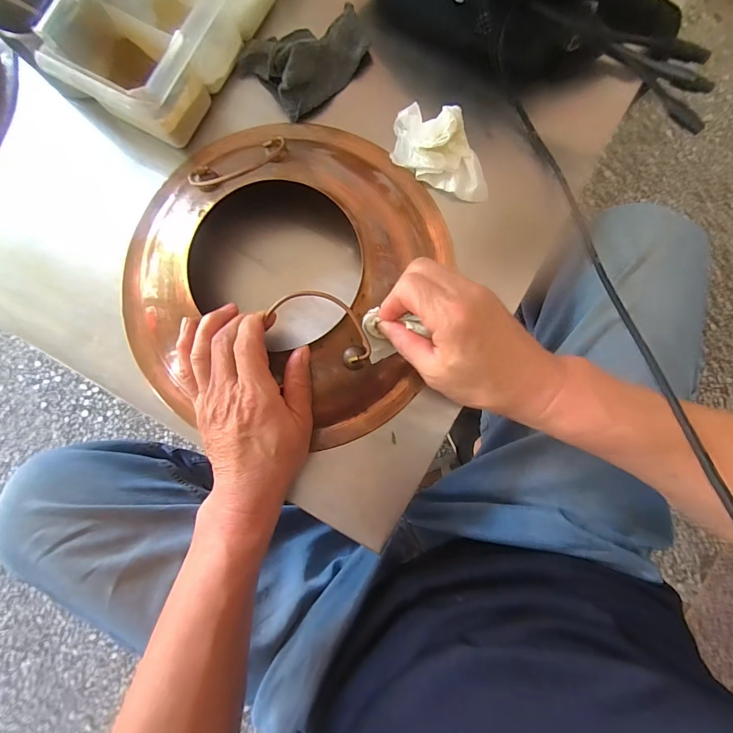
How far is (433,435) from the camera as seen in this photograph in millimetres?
329

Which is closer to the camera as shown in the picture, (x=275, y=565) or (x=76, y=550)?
(x=76, y=550)

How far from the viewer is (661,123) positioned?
814 mm

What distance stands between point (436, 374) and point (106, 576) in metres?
0.320

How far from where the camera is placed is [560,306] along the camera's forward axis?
0.379 meters

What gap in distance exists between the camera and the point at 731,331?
2.541ft

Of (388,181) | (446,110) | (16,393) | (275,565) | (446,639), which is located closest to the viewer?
(446,639)

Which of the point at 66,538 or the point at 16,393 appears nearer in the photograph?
the point at 66,538

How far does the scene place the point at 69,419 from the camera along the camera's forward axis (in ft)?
2.607

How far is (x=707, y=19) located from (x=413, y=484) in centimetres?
120.2

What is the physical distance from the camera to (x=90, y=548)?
1.091ft

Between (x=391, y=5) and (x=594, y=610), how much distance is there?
532 mm

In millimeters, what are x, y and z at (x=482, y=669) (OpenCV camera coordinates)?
(74, 192, 245)

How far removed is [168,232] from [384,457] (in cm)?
26.3

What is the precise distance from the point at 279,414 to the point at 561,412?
0.614 ft

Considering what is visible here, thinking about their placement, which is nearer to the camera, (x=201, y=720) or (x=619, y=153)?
(x=201, y=720)

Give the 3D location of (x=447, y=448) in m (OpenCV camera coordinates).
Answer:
(0.160, 0.163, 0.765)

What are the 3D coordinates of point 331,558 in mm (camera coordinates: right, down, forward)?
(-36, 202, 406)

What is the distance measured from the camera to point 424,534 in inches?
14.93

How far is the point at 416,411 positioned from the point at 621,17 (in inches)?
14.68

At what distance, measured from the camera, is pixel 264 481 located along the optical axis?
10.95 inches

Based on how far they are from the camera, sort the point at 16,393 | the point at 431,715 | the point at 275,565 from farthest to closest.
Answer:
the point at 16,393 → the point at 275,565 → the point at 431,715

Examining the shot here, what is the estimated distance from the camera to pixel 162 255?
32.2cm
